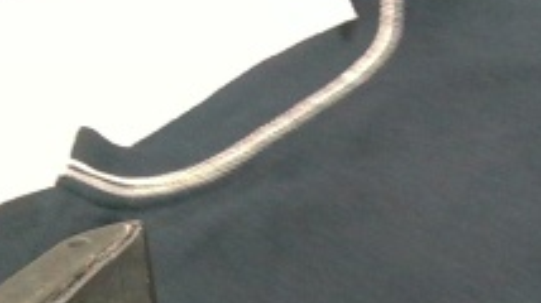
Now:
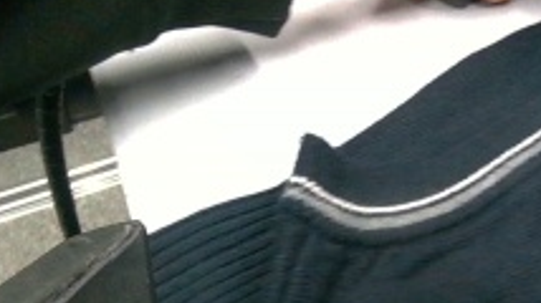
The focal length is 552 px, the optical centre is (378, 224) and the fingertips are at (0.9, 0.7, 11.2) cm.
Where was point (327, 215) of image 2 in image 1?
[97, 188]
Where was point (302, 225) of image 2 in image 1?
[73, 197]
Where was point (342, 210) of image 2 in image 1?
[111, 183]
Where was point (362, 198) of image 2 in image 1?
[129, 171]
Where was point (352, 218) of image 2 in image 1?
[120, 189]
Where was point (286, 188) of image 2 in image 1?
[63, 170]
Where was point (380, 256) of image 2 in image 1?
[142, 215]
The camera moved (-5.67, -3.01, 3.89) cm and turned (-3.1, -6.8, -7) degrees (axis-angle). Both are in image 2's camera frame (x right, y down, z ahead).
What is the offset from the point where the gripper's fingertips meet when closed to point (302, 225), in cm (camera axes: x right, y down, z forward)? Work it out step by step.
In image 1: (73, 197)
Lens distortion: small
Without the rotation = (73, 197) rotated by (3.1, 6.8, 7) degrees = (159, 138)
Parallax in x = 159 - 302 = -143 px
Pixels from centre = 159 - 378 = -219 px
Depth = (focal length * move right - pixels from centre * move ahead) / parallax = (552 * (-5.67) - (-219) * 3.89) / (-143) = (-3129.84 - (-851.91)) / (-143) = -2277.93 / (-143) = 15.9 cm
Right of the camera = (x - centre x) * depth / focal length = (302 - 378) * 15.9 / 552 = -2.2 cm
Down from the camera = (y - centre y) * depth / focal length = (225 - 224) * 15.9 / 552 = 0.0 cm
From the fingertips = (right, down, depth) - fingertips = (-2.2, 0.0, 15.9) - (0.9, 0.7, 11.2) = (-3.1, -0.7, 4.7) cm
Between the fingers? no
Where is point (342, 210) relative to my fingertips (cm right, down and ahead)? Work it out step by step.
In image 1: (111, 183)
Lens distortion: small
Without the rotation = (111, 183) rotated by (3.1, 6.8, 7) degrees = (194, 128)
Parallax in x = 194 - 342 = -148 px
Pixels from centre = 194 - 378 = -184 px
Depth = (focal length * move right - pixels from centre * move ahead) / parallax = (552 * (-5.67) - (-184) * 3.89) / (-148) = (-3129.84 - (-715.76)) / (-148) = -2414.08 / (-148) = 16.3 cm
Right of the camera = (x - centre x) * depth / focal length = (342 - 378) * 16.3 / 552 = -1.1 cm
Down from the camera = (y - centre y) * depth / focal length = (210 - 224) * 16.3 / 552 = -0.4 cm
From the fingertips = (right, down, depth) - fingertips = (-1.1, -0.4, 16.3) - (0.9, 0.7, 11.2) = (-2.0, -1.1, 5.1) cm
Between the fingers? no
